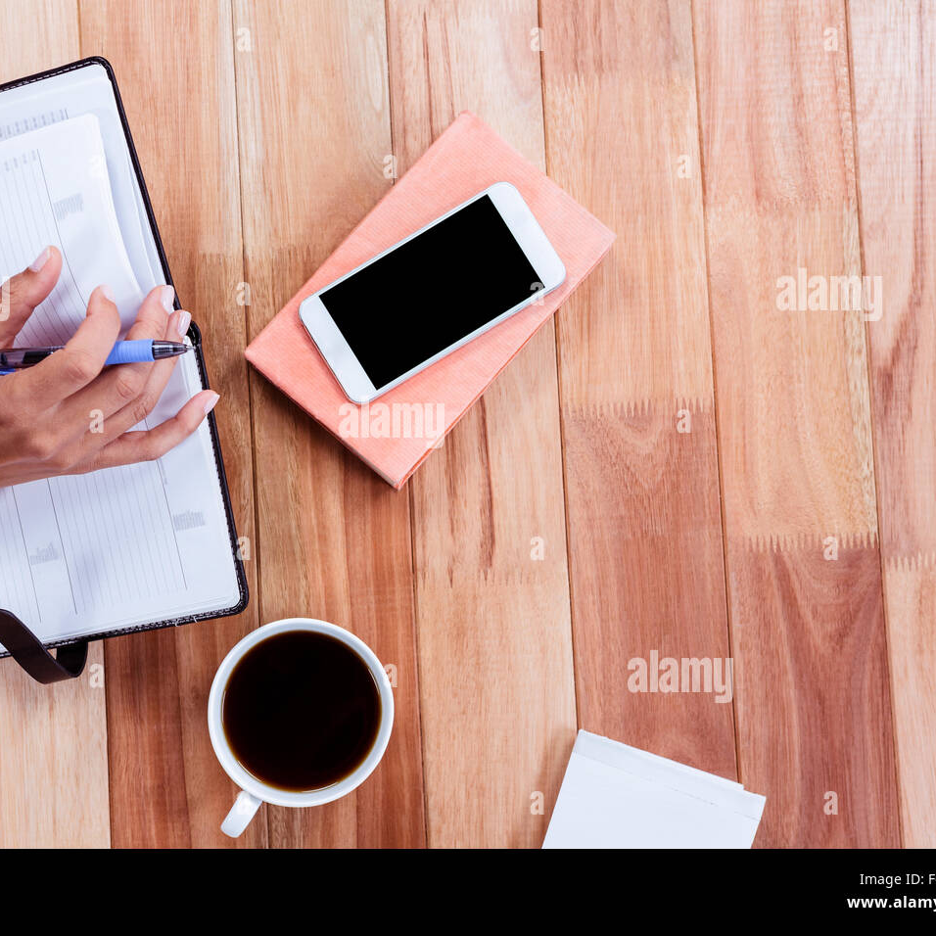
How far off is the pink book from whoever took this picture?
about 0.584 m
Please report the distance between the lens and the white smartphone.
about 0.580 m
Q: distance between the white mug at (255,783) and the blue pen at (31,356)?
about 0.237 m
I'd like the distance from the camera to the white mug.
about 0.544 m
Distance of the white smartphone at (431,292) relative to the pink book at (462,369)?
about 0.045 m
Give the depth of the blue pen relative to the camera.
about 0.493 m
